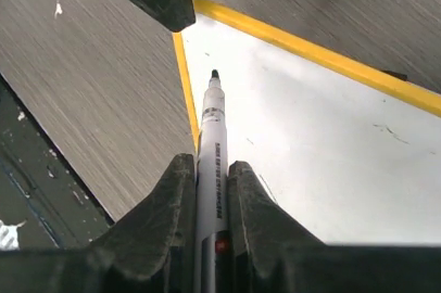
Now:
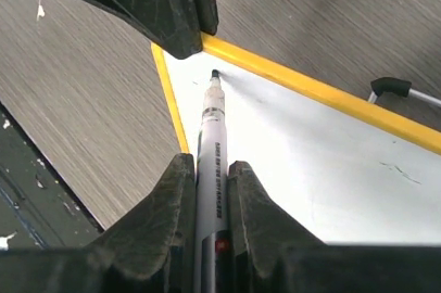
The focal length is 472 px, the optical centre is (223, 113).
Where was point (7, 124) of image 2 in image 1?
[21, 116]
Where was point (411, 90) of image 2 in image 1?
hidden
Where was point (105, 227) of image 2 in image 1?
[113, 217]
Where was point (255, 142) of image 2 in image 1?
[256, 115]
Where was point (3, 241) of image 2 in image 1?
[13, 229]
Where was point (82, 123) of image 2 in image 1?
[93, 115]
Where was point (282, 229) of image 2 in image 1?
on the gripper
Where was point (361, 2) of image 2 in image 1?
[361, 1]
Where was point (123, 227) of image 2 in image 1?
on the gripper
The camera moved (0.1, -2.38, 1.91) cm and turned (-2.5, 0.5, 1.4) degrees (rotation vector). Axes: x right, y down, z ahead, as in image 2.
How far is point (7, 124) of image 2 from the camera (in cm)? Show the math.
Match in image 1: (21, 116)
Lens distortion: small
With the camera's turn undone = (21, 116) rotated by (2.5, -0.5, -1.4) degrees = (16, 100)
Shift in y = 100 - 124 = -24 px
Pixels from centre = 100 - 113 = -13 px
Depth = (focal length × move down - pixels from centre × move ahead) / shift = (472 × (-2.38) - (-13) × 1.91) / (-24) = (-1123.36 - (-24.83)) / (-24) = -1098.53 / (-24) = 45.8 cm
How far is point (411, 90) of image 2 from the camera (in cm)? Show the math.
Match in image 1: hidden, so can't triangulate
Estimated depth ≈ 31.5 cm
